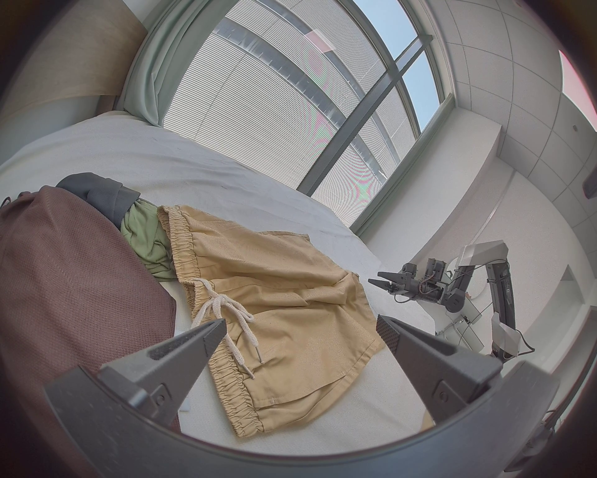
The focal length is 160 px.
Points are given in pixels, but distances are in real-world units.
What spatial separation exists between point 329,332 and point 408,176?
7.335 ft

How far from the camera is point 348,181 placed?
5.350 feet

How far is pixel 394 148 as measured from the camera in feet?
5.259

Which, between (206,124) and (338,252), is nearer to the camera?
(338,252)

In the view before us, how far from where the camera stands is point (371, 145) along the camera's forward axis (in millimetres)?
1442

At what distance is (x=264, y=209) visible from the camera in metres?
0.569

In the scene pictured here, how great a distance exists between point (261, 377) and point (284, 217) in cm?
54.7

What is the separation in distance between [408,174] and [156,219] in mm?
2399

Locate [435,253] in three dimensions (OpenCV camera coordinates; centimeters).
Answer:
(203.0, 20.2, 194.3)

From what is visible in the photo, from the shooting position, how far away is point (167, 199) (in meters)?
0.275

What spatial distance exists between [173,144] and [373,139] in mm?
1704

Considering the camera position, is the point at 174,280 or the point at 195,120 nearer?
the point at 174,280

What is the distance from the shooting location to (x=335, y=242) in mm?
799

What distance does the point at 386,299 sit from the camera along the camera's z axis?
0.608 m

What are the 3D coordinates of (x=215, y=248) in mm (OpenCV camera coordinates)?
(-112, 12, 200)

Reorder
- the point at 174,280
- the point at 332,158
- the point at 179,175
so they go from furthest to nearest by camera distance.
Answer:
the point at 332,158, the point at 179,175, the point at 174,280

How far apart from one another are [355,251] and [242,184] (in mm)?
702

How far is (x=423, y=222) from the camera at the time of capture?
64.46 inches

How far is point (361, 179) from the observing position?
1696 mm

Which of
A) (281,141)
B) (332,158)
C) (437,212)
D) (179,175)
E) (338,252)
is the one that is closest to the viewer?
(179,175)

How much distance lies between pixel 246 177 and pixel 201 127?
542 mm

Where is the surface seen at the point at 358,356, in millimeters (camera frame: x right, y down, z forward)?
(105, 204, 233)

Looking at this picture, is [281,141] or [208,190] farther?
[281,141]
